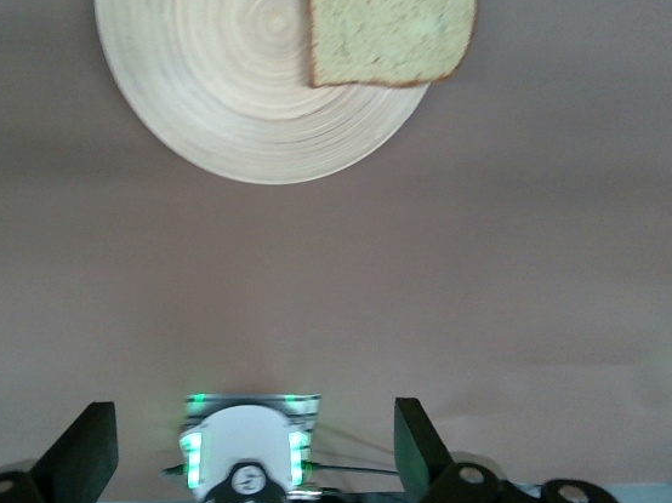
> How far in front of the tool tip does the plate near (201, 13) sit along the gripper's axis, ignoring sideways offset? In cm, please. Number only.
27.3
> Robot, how far forward along the approach axis is the bread near (393, 12) from your fingertips? In cm, please. Number only.
25.6
> L/R offset to the bread near (393, 12) from the tips? In cm, please. Number only. Positive means right.
+10.0
> how much to nudge the hand left or right for the plate near (201, 13)
In cm, please. Number only. Count right as positive.
-6.6
